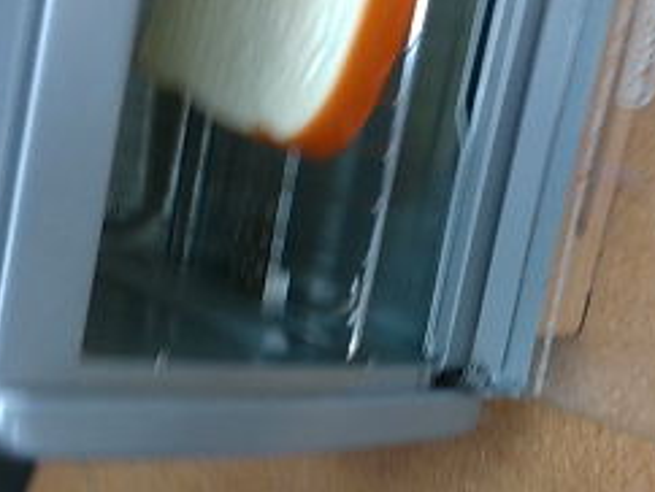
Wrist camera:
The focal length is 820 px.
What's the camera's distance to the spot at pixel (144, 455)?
Approximately 9.7 inches.

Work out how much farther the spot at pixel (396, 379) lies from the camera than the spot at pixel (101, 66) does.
Approximately 2.8 inches.

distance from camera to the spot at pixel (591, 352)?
Approximately 14.3 inches.

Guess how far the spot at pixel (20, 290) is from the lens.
Approximately 9.1 inches.

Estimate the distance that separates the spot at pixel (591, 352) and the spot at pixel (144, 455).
Approximately 8.1 inches.

